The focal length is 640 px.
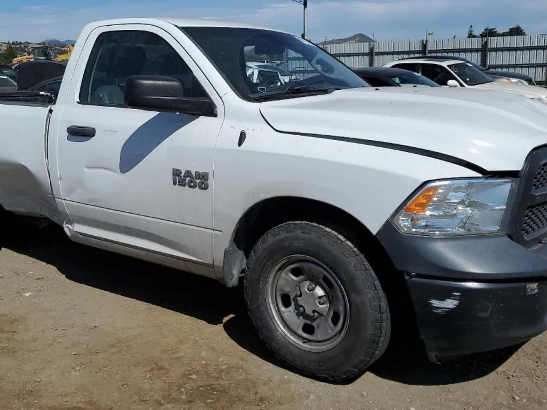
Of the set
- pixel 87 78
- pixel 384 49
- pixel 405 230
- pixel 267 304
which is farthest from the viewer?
pixel 384 49

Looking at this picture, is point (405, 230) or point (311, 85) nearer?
point (405, 230)

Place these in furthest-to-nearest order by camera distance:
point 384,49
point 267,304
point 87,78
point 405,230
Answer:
point 384,49 > point 87,78 > point 267,304 > point 405,230

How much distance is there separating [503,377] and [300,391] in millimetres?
1147

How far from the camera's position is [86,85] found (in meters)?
4.47

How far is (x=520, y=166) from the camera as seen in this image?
3.16 meters

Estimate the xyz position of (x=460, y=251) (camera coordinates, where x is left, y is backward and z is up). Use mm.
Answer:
(-867, -3044, -217)

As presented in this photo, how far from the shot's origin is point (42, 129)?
4.62 metres

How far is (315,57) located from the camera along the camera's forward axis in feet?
15.8

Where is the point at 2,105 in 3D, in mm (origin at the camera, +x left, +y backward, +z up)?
(2159, -5024, 793)

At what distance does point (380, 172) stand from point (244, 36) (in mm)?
1739

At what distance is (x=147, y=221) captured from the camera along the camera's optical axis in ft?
13.5

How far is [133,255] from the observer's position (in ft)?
14.4

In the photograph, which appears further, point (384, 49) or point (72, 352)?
point (384, 49)

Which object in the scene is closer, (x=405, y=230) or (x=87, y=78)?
(x=405, y=230)

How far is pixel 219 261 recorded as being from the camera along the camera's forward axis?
12.7ft

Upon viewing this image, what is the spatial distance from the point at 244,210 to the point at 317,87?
1.17 m

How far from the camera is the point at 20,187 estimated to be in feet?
16.5

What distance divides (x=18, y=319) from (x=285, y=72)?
2577mm

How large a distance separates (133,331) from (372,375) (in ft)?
5.32

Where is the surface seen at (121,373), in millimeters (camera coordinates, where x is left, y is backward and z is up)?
(895, -3753, -990)

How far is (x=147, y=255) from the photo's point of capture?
14.0 ft

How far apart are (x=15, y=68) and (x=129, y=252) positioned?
60.8 ft
